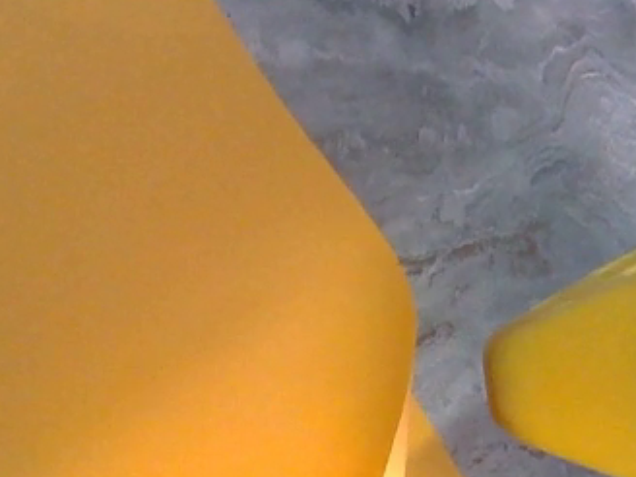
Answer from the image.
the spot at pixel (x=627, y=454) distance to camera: 94 millimeters.
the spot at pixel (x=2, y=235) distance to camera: 122 millimeters.
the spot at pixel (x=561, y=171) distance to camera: 205 millimeters.
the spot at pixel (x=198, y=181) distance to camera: 144 millimeters.
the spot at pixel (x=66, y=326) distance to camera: 124 millimeters.
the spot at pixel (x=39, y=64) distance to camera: 133 millimeters.
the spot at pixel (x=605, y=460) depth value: 97 millimeters.
